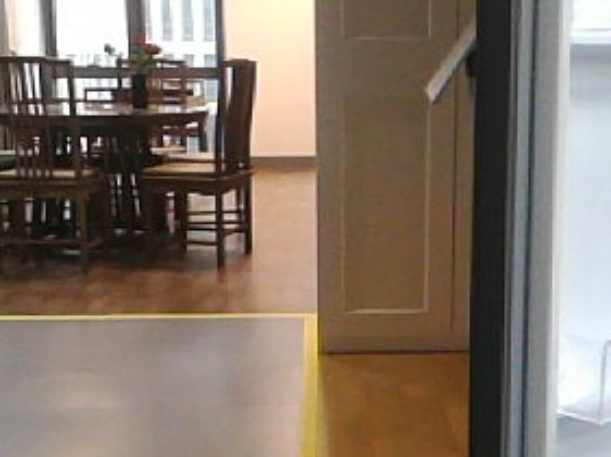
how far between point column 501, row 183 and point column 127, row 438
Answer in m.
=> 2.13m
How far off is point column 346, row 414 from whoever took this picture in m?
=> 3.09m
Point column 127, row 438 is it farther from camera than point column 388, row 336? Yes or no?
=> no
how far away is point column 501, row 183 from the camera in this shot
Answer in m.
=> 1.01m
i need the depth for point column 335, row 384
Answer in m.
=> 3.39m
